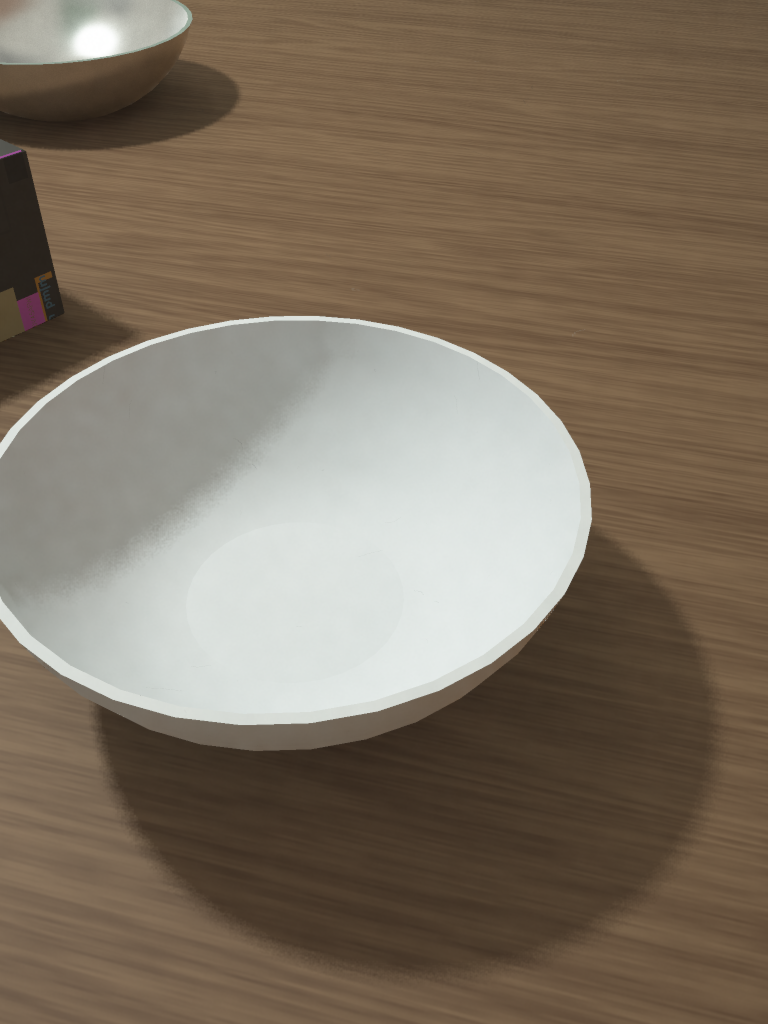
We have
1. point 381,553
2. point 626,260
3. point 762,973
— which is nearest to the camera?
point 762,973

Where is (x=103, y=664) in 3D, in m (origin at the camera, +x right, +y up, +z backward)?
(-0.078, -0.043, -0.263)

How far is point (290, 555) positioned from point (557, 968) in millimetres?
153

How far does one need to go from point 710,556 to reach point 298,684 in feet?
0.498

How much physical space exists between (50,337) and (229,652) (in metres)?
0.211

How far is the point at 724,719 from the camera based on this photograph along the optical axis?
279 millimetres

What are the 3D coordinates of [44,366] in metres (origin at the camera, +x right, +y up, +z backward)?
(-0.147, 0.063, -0.409)

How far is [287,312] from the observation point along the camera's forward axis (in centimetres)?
44.6

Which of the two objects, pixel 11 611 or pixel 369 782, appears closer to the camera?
pixel 11 611

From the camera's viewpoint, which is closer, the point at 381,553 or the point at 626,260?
the point at 381,553

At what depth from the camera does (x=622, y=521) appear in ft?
1.122

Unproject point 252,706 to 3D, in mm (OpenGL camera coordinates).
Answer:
(-38, -56, -272)

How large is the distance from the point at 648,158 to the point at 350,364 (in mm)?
351

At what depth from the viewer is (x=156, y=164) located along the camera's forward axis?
1.875 feet

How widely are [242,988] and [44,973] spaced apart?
0.154ft

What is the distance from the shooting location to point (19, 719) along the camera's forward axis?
275 millimetres

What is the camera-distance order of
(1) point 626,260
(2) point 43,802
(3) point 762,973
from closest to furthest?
(3) point 762,973
(2) point 43,802
(1) point 626,260

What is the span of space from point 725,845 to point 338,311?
292mm

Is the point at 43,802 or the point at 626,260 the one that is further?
the point at 626,260

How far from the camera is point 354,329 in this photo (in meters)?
0.333

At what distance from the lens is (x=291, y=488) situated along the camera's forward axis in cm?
34.1

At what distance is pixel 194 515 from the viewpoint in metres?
0.328

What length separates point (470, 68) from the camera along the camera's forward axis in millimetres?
714
